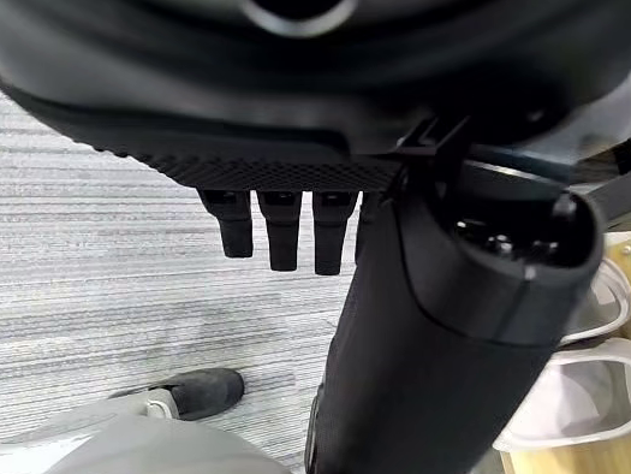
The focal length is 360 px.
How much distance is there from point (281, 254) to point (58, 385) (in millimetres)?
480

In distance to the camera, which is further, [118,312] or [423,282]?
[118,312]

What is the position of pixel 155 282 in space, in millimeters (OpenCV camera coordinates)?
(-236, 67, 539)

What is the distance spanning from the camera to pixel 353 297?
6.4 cm

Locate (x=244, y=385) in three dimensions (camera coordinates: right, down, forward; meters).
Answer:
(-0.104, 0.219, 0.528)

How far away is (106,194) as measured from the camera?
555 millimetres

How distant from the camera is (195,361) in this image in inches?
20.55

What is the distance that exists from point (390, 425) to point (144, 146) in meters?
0.062

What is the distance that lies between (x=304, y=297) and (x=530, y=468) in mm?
357

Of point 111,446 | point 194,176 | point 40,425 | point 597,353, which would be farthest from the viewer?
point 40,425

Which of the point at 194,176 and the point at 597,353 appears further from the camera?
the point at 597,353

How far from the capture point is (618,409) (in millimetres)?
307

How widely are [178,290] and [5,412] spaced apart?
0.256m

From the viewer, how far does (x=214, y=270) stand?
56.1 cm

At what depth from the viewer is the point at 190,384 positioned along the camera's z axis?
49.7cm

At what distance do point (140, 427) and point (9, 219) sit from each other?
0.517m

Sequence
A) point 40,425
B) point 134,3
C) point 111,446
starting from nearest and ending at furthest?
point 134,3, point 111,446, point 40,425

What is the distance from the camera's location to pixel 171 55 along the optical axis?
0.154 ft

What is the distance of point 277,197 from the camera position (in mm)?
138

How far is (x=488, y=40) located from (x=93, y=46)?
4.8cm

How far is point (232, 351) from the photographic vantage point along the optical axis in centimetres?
53.7

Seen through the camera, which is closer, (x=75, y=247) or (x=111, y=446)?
(x=111, y=446)

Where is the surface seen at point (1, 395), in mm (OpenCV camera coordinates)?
(-405, 204, 463)
